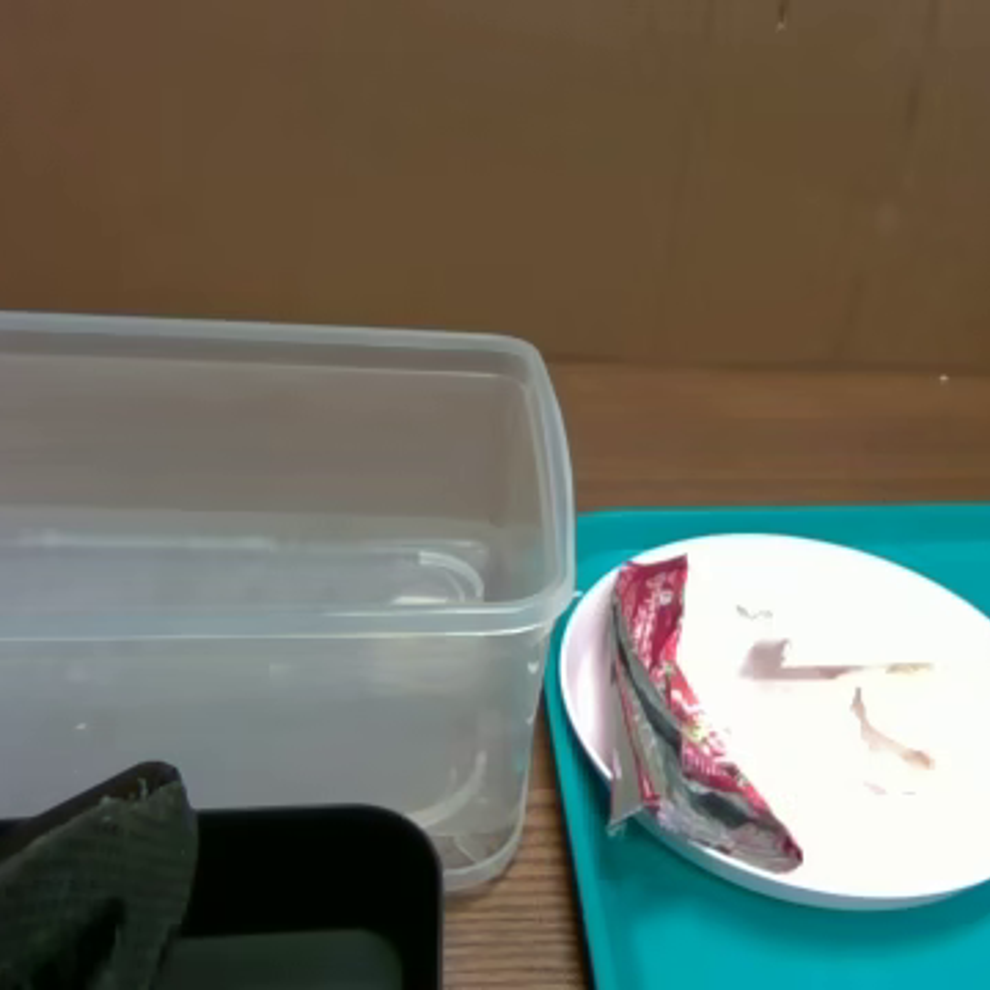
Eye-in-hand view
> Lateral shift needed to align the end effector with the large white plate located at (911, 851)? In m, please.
0.094 metres right.
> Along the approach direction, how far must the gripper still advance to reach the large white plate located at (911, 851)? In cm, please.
13.9 centimetres.
